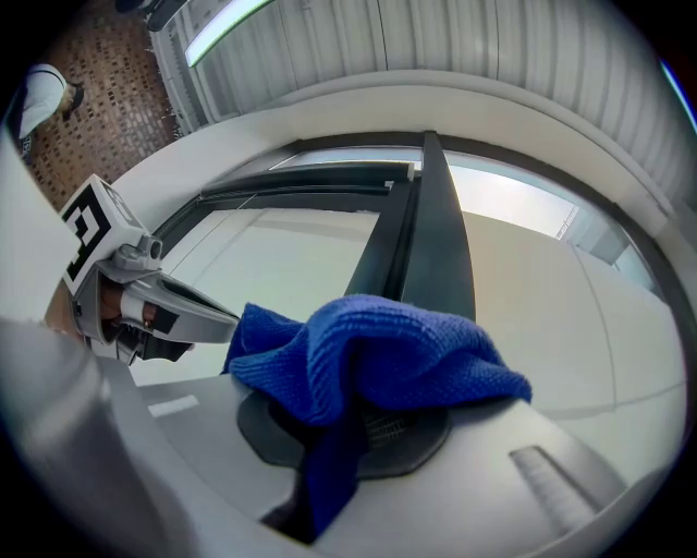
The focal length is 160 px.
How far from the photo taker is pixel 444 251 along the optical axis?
0.474 ft

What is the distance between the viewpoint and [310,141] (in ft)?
3.32

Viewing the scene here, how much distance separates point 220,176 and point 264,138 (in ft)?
1.31

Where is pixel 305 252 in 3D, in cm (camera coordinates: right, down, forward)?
(-8.8, -4.8, 33.3)

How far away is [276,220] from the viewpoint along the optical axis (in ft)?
1.43

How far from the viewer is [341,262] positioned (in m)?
0.30

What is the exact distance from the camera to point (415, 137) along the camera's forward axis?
2.566 feet

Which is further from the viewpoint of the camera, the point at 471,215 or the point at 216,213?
the point at 216,213

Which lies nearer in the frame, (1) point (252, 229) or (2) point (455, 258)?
(2) point (455, 258)

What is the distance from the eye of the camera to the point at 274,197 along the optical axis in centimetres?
40.8

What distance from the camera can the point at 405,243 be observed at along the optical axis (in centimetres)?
16.6

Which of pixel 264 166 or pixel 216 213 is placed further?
pixel 264 166

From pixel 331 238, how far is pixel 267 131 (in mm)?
1066

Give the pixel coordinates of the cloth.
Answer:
(370,359)

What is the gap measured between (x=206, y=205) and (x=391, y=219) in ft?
2.55

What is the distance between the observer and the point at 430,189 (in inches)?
8.66

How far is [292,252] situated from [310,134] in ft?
3.90

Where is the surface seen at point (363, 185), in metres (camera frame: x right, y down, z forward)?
(0.031, -0.184, 0.313)
